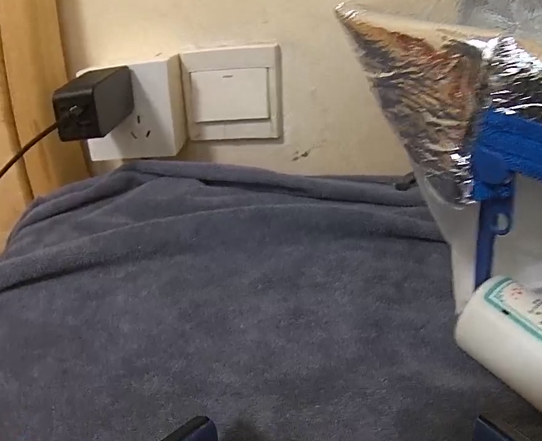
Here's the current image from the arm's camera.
How far is the white pill bottle seen at [523, 348] from me, looking through this camera, in cm? Round it.
Answer:
Looks like 15 centimetres.
closer one? the blue towel seen at [221, 304] / the black charger seen at [93, 104]
Answer:
It looks like the blue towel is nearer.
Tell me the distance from the viewpoint to the white switch seen at [231, 90]. In cm, please. Round it.
Answer:
39 centimetres from the camera.
From the camera's point of view, how much farther is the point at [263, 63] than the point at [515, 247], in cm? Round it.
Answer:
About 21 centimetres further away.
